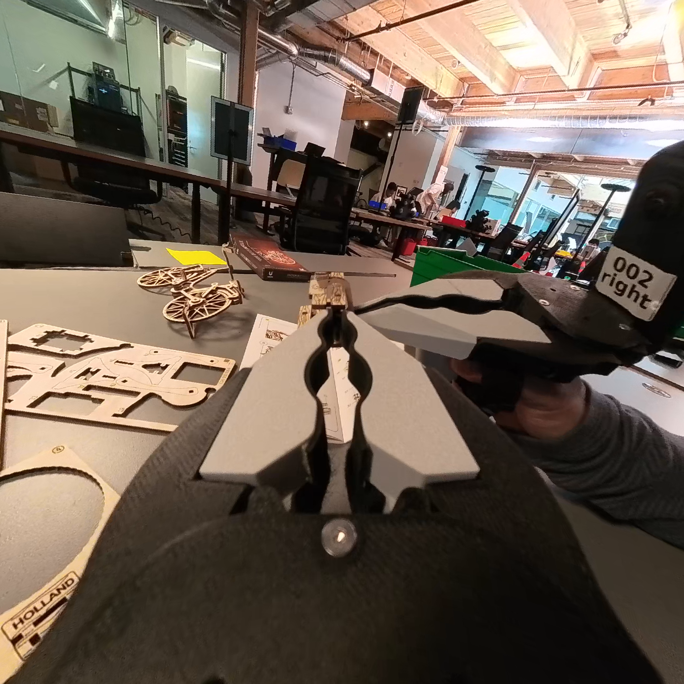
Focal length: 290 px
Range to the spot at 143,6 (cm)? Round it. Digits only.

384

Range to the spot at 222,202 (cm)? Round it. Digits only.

230

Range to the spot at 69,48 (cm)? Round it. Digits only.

381

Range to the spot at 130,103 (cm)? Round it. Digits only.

422

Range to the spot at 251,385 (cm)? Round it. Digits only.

9

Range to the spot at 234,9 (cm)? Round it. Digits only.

392

